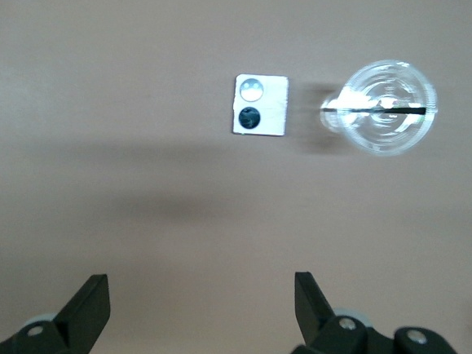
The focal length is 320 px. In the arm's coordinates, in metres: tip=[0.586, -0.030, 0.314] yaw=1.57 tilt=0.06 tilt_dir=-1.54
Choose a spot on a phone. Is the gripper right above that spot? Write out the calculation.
Phone: at (260, 104)
Going straight down, the gripper lands at: (226, 177)
Offset right in the image ≈ 0.051 m
Offset up in the image ≈ 0.108 m
Image right, in the arm's axes = (cos(yaw), sin(yaw)) = (cos(1.57), sin(1.57)) = (0.001, 1.000)
Image up, in the arm's axes = (-sin(yaw), cos(yaw)) = (-1.000, 0.001)
Move = offset right · image right + offset up · image up = 0.051 · (0.001, 1.000) + 0.108 · (-1.000, 0.001) = (-0.108, 0.051) m
Goal = tip + move = (0.586, -0.030) + (-0.108, 0.051) = (0.478, 0.021) m
Distance to move = √((-0.108)² + 0.051²) = 0.119 m
Lined up (within 0.02 m)? 0.119 ≥ 0.02, so no
